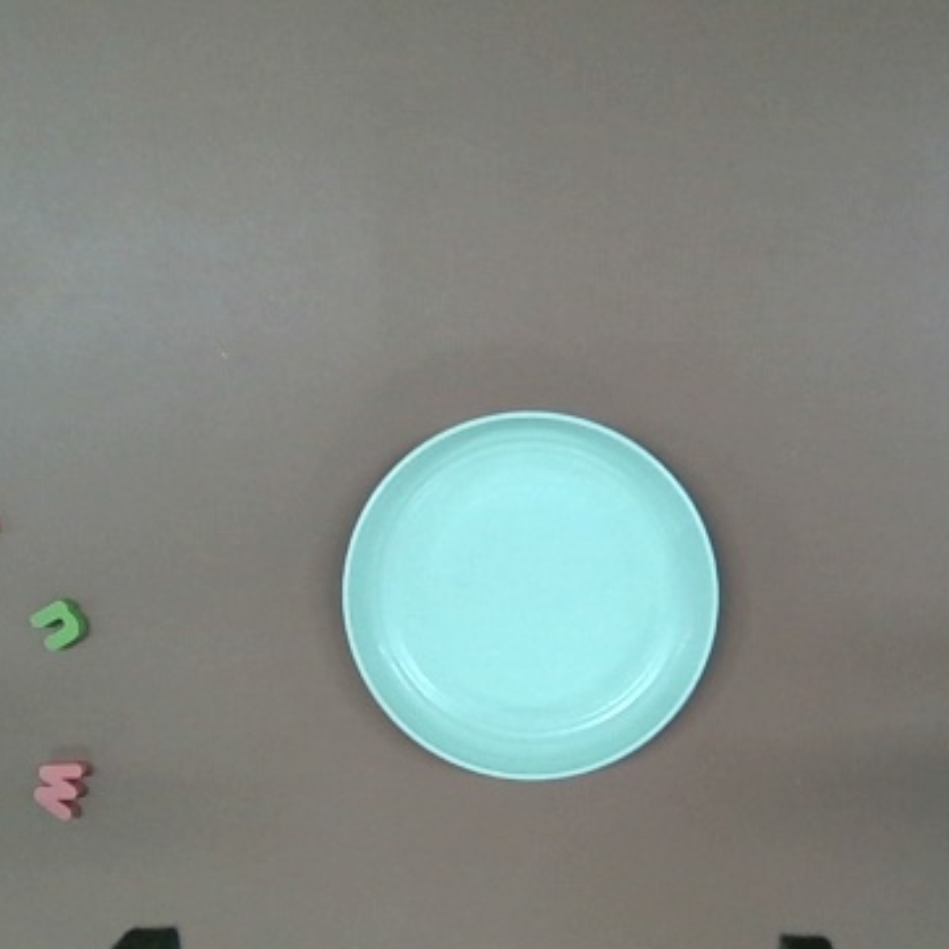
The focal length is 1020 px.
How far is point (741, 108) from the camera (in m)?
0.511
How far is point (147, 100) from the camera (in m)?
0.519
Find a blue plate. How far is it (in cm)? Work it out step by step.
Pixel: (529, 599)
Edges: (343, 596), (717, 596)
Apparent size = 717 - 343 = 374 px
Actual size ≈ 19.8 cm
Distance from the camera = focal length · actual size / apparent size = 1020 · 19.8 / 374 = 54.0 cm
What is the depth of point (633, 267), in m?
0.527
